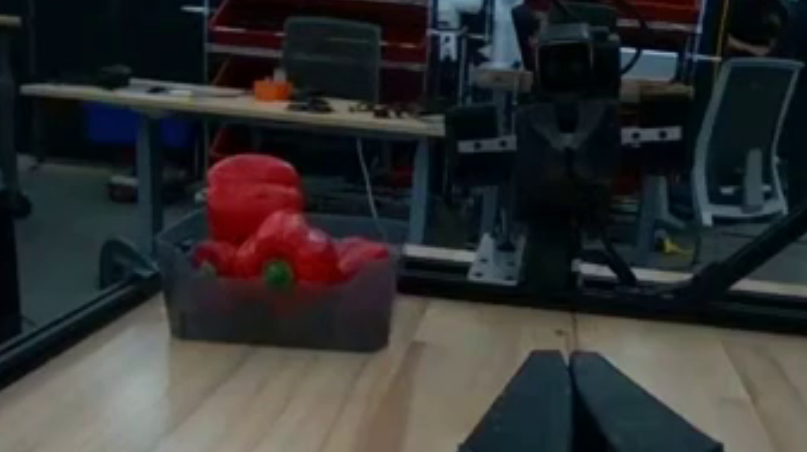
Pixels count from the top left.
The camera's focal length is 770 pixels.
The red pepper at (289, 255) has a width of 7.3 cm.
